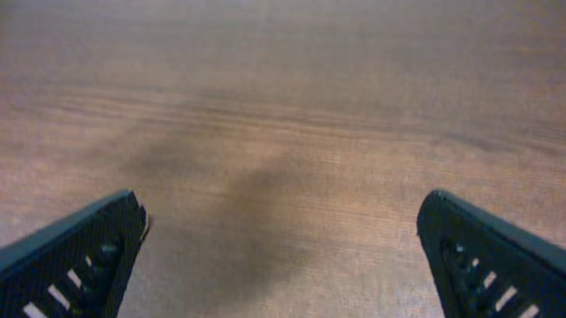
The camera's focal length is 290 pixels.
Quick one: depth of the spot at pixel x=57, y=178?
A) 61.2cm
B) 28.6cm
B)
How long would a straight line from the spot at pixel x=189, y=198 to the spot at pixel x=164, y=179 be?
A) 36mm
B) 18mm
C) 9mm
A)
